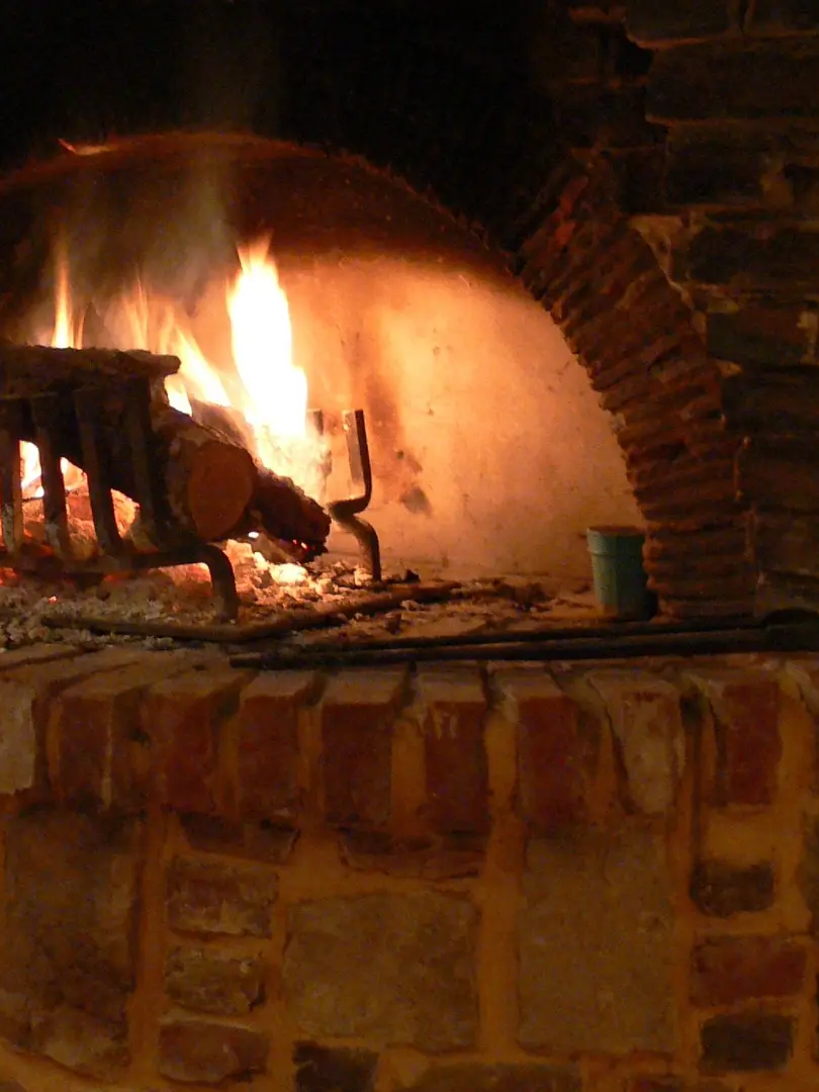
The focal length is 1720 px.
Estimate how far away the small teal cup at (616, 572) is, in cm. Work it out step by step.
Endpoints: (614, 525), (626, 620)
Real size ≈ 13.9 cm
Size in the image = √((626 − 614)² + (620 − 525)²) = 96 px
Depth = focal length × real size ÷ size in the image = 1720 × 13.9 ÷ 96 = 249.0 cm
